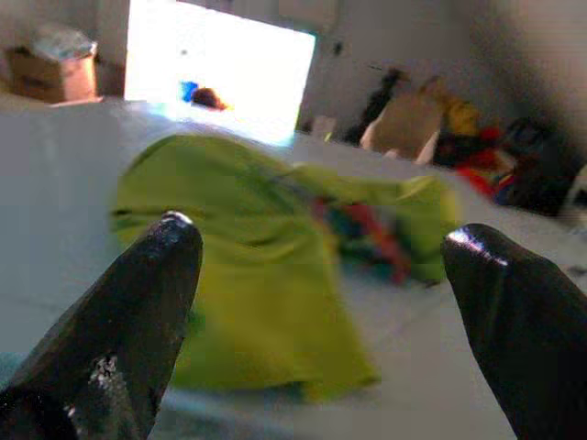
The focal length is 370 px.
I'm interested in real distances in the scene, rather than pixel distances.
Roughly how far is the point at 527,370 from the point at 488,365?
1.2cm

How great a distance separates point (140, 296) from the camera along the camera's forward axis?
66 millimetres

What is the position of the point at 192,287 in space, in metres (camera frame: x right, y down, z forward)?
(-0.026, 0.018, 0.095)

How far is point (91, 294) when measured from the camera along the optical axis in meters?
0.065

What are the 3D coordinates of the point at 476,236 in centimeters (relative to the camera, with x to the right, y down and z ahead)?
(4.4, 0.5, 8.9)

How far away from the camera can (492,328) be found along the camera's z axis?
79mm

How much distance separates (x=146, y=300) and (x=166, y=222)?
0.095ft

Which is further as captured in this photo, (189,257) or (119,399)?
(189,257)

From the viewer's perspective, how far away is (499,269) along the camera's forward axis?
0.254ft

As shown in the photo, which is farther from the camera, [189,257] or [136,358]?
[189,257]

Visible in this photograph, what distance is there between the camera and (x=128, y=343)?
6.1cm

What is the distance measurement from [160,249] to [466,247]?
72 millimetres

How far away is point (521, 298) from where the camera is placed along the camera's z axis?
7.0 centimetres

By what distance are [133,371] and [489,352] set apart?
7.2 centimetres

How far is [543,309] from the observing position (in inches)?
2.60

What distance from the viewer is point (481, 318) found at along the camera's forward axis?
0.276 ft

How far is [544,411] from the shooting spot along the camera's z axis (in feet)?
0.219

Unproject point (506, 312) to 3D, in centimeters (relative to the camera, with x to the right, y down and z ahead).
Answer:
(4.3, 1.9, 7.4)

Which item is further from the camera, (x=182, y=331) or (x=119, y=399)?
(x=182, y=331)

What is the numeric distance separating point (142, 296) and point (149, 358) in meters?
0.012
